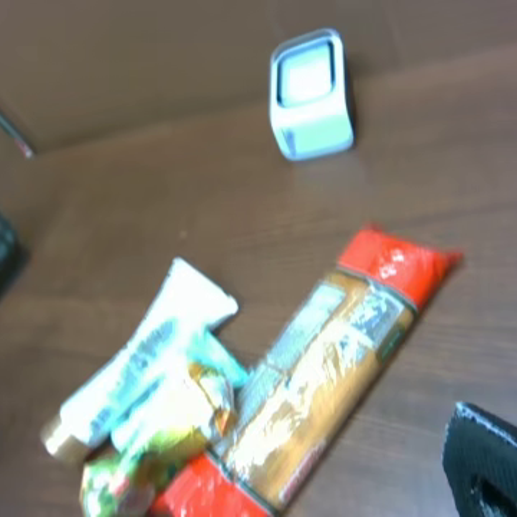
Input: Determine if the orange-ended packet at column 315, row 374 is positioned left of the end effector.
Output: No
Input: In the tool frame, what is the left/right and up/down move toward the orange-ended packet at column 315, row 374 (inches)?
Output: You'd move 2.8 inches right and 6.0 inches down.
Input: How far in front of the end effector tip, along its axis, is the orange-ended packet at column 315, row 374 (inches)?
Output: 8.1 inches in the pointing direction.
